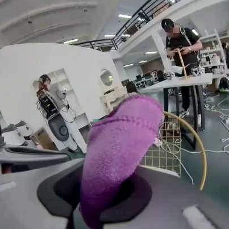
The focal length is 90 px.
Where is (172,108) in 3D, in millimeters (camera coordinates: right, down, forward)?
(1433, -144, 1995)

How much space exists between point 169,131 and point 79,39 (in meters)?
8.09

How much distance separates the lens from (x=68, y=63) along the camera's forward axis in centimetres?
195.4

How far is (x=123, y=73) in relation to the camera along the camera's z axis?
249.77 inches

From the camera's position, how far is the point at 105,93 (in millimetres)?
2435

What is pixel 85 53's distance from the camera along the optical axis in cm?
222.1

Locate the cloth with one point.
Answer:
(118, 144)

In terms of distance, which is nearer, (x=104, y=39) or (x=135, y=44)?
(x=135, y=44)

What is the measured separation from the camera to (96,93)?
2531mm

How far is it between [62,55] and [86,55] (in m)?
0.72

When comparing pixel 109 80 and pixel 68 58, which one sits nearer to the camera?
pixel 68 58

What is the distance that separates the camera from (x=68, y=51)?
6.346ft

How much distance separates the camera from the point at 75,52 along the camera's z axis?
6.727 feet

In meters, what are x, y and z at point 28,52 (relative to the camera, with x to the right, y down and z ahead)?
(-2.237, -1.759, 1.306)

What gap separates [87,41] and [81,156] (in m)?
5.28

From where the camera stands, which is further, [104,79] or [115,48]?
[115,48]

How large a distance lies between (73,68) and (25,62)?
4.585ft

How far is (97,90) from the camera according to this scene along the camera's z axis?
2546 millimetres
